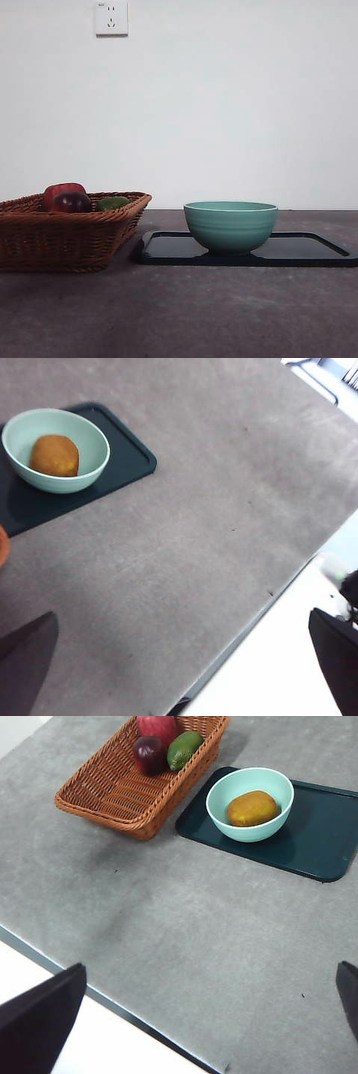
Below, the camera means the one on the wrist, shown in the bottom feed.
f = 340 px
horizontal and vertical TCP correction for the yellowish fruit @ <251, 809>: right: 6 cm, then up: 1 cm
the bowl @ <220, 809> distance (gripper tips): 40 cm
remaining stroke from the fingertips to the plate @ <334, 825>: 38 cm
